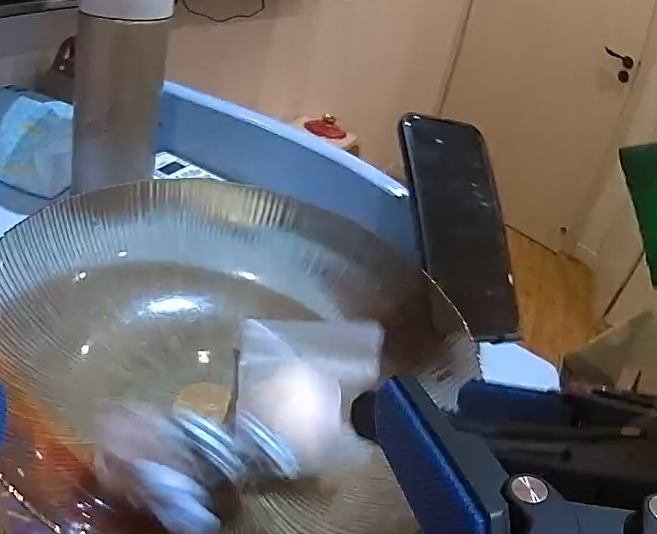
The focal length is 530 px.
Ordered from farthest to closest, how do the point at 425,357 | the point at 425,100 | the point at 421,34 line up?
the point at 425,100, the point at 421,34, the point at 425,357

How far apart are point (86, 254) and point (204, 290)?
0.085 m

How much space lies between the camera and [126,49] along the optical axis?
1.068 feet

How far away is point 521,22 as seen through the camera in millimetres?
2090

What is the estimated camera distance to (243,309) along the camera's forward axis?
35.6 cm

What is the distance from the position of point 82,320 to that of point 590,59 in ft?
7.868

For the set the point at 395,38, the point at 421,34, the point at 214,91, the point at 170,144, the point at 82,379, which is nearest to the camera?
the point at 82,379

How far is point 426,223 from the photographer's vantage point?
0.348 metres

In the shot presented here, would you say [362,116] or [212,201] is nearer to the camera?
[212,201]

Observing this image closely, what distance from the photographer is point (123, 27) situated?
1.029 ft

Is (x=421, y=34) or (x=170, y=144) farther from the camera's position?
(x=421, y=34)

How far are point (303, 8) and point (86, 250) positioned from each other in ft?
2.726

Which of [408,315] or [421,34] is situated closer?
[408,315]

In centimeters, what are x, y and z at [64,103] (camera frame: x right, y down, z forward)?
(-23.2, -14.8, 41.5)

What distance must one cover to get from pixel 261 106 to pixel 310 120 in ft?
0.808

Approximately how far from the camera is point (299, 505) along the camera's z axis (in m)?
0.244

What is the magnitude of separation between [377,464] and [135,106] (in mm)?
294

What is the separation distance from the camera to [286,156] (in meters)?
0.452

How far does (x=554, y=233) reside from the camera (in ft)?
8.132

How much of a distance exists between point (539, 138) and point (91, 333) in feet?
7.894

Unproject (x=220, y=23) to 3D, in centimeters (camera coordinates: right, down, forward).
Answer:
(-15.3, -37.8, 74.7)

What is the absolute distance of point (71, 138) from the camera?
15.58 inches

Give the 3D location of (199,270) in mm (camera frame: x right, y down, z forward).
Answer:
(-89, 3, 359)
